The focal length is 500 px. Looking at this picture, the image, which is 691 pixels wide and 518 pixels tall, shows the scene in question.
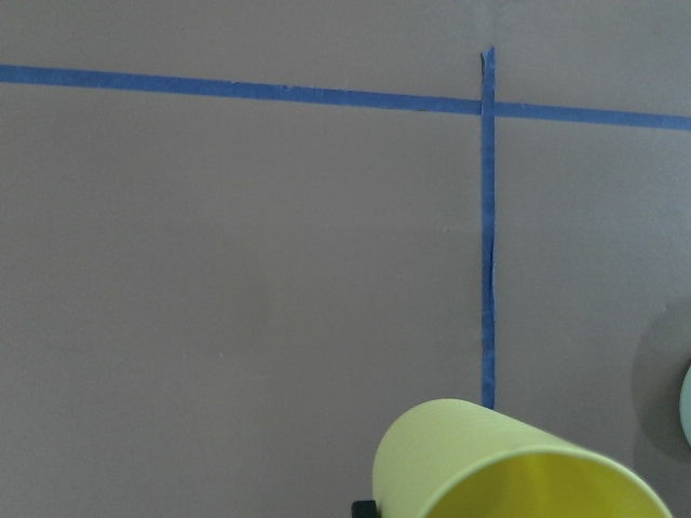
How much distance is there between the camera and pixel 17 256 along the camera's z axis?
0.28 m

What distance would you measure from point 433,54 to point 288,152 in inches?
4.61

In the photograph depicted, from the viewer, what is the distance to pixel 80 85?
286mm

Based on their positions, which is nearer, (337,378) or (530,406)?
(337,378)

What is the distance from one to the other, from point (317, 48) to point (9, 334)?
0.804 ft

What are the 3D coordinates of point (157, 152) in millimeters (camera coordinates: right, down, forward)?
(-111, -64, 294)

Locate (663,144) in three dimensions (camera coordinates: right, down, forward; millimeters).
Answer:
(231, -86, 364)

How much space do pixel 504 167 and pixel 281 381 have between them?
0.20 meters

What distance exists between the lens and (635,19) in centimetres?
36.1

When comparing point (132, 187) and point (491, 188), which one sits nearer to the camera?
point (132, 187)

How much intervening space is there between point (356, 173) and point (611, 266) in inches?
7.58

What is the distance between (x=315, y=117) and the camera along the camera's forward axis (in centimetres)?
31.3

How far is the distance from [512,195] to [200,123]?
207 millimetres

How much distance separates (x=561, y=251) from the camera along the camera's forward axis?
34.6cm

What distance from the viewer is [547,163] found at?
345 millimetres

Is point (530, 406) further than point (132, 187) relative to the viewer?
Yes

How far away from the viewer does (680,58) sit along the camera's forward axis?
369 mm

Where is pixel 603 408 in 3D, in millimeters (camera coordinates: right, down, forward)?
(179, 102, 349)

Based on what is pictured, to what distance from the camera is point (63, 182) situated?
28.4 cm

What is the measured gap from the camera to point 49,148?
28.2 cm

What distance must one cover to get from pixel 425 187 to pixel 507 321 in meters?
0.10
